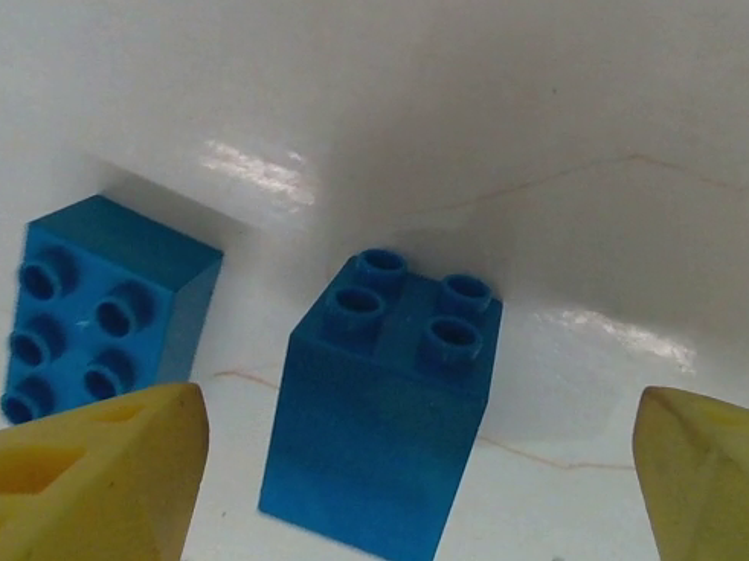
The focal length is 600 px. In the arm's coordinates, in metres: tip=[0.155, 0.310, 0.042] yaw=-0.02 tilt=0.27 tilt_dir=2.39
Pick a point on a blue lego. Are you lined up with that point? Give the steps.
Blue lego: at (391, 354)
Where the gripper would land: (422, 415)
Offset right in the picture ≈ -0.005 m
Offset up in the picture ≈ 0.009 m
Picture right, in the arm's axes = (cos(yaw), sin(yaw)) = (cos(-0.02), sin(-0.02)) = (1.000, -0.020)
Picture up, in the arm's axes = (-sin(yaw), cos(yaw)) = (0.020, 1.000)
Move = offset right × picture right + offset up × picture up = -0.005 × (1.000, -0.020) + 0.009 × (0.020, 1.000) = (-0.005, 0.009) m
Target = tip + move = (0.155, 0.310) + (-0.005, 0.009) = (0.150, 0.319) m
Length of the move = √((-0.005)² + 0.009²) = 0.010 m
Lined up (within 0.02 m)? 0.010 < 0.02, so yes
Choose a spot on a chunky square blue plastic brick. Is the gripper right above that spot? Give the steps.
Chunky square blue plastic brick: at (116, 285)
Where the gripper would land: (422, 415)
Offset right in the picture ≈ -0.060 m
Offset up in the picture ≈ 0.012 m
Picture right, in the arm's axes = (cos(yaw), sin(yaw)) = (cos(-0.02), sin(-0.02)) = (1.000, -0.020)
Picture up, in the arm's axes = (-sin(yaw), cos(yaw)) = (0.020, 1.000)
Move = offset right × picture right + offset up × picture up = -0.060 × (1.000, -0.020) + 0.012 × (0.020, 1.000) = (-0.060, 0.013) m
Target = tip + move = (0.155, 0.310) + (-0.060, 0.013) = (0.095, 0.323) m
Length of the move = √((-0.060)² + 0.013²) = 0.061 m
Lined up (within 0.02 m)? 0.061 ≥ 0.02, so no
